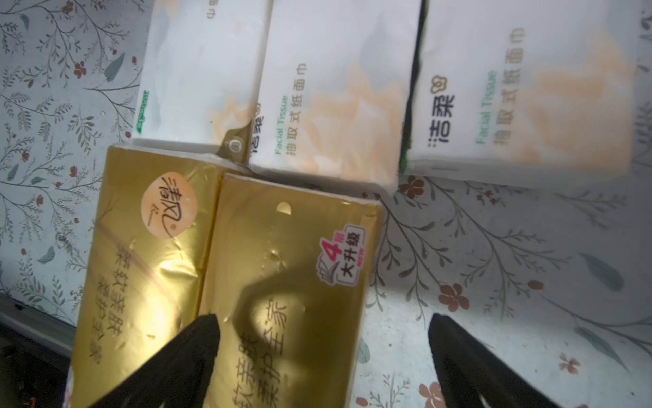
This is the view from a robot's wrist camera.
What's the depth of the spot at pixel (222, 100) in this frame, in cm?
13.8 cm
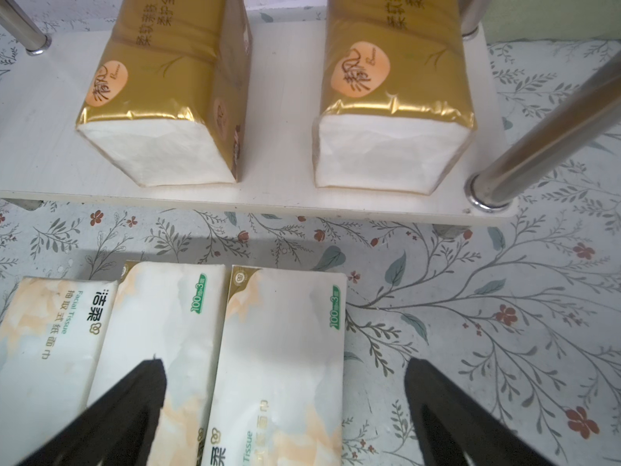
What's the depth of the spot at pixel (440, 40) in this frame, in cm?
14.4 cm
